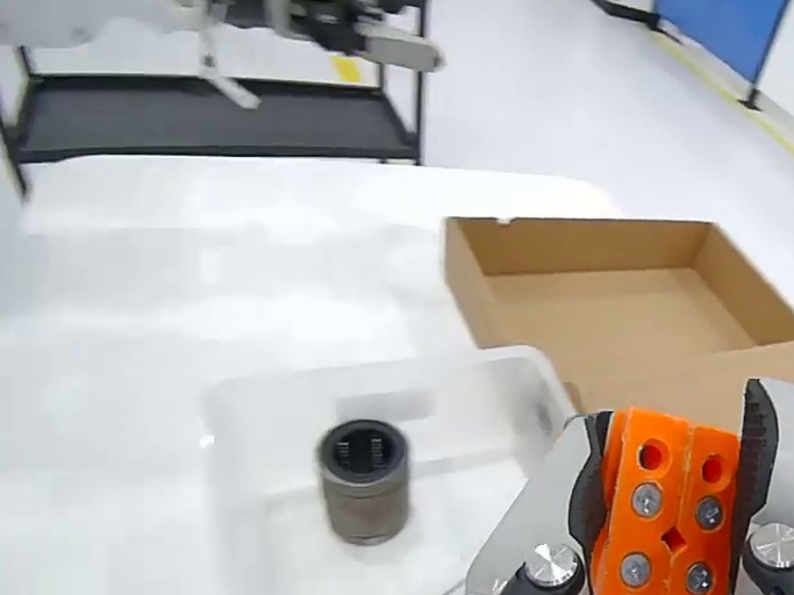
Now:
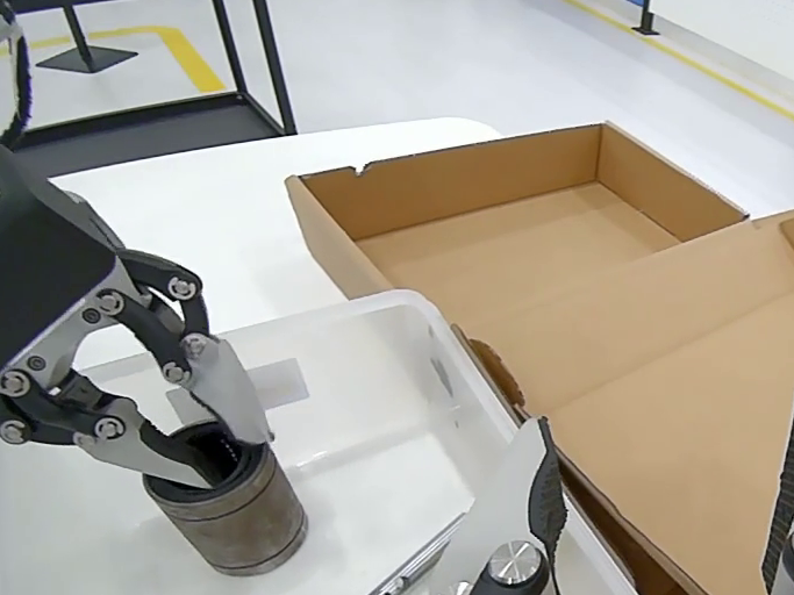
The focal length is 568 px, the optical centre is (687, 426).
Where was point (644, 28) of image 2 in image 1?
[749, 103]
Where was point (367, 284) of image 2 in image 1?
[502, 333]
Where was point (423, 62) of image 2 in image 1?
[545, 91]
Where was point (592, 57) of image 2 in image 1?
[697, 119]
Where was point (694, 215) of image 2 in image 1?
[769, 318]
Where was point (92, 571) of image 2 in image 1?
[234, 520]
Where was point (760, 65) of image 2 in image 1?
out of view
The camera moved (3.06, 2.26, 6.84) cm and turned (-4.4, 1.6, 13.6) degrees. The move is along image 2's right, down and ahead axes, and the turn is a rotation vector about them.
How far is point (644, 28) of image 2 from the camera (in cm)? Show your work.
In image 1: (749, 103)
Lens distortion: too large to triangulate
Estimated depth ≈ 312.1 cm
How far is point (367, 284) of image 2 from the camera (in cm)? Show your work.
In image 1: (502, 333)
Lens distortion: small
Corrected for the turn = (502, 333) rotated by (4.4, -1.6, -13.6) degrees = (460, 336)
Shift in x = 460 - 367 = 93 px
Pixels from centre = 460 - 687 = -227 px
Depth = (focal length · move right - pixels from centre · move ahead) / shift = (568 · 3.06 - (-227) · 6.84) / 93 = (1738.08 - (-1552.68)) / 93 = 3290.76 / 93 = 35.4 cm
